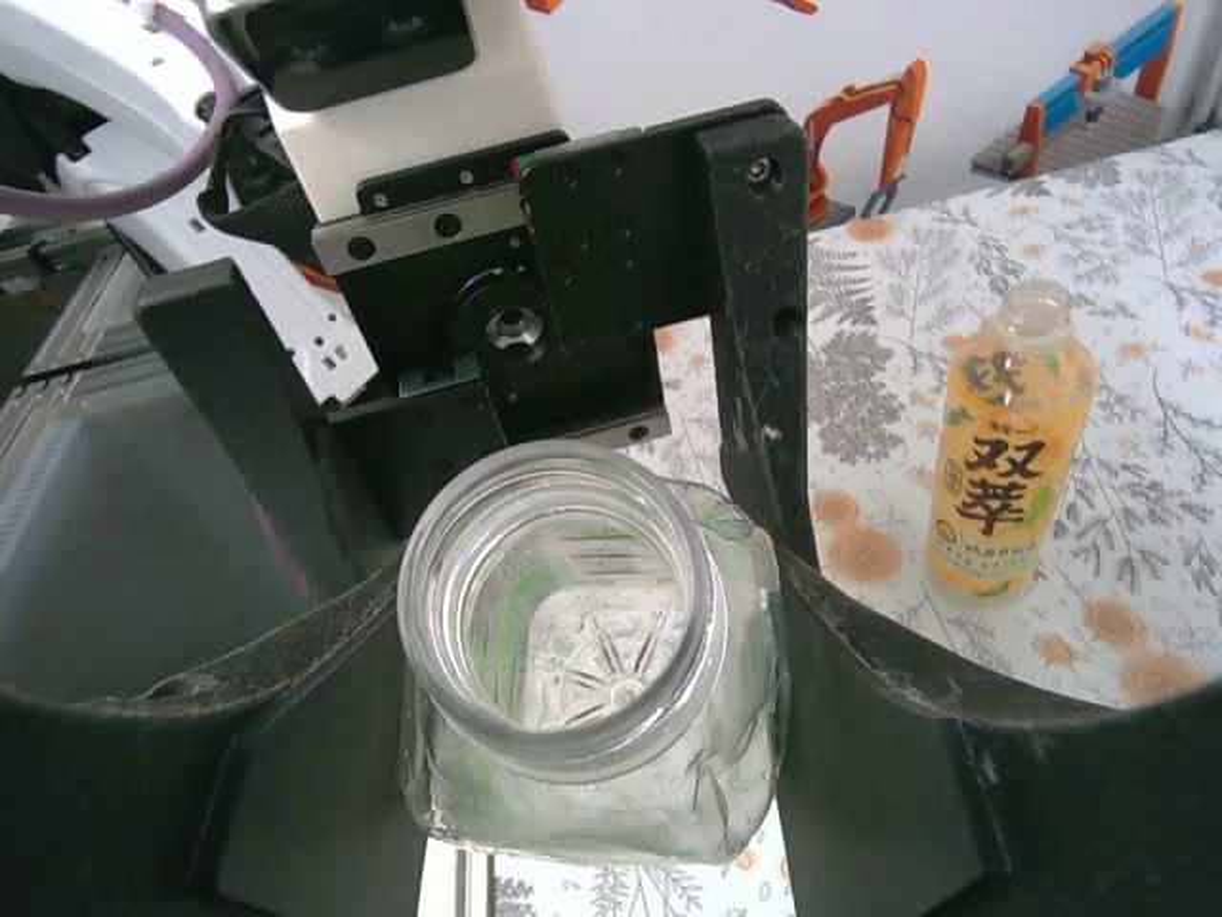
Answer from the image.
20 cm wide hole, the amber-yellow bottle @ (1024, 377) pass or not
Yep.
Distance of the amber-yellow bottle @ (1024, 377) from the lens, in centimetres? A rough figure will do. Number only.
33
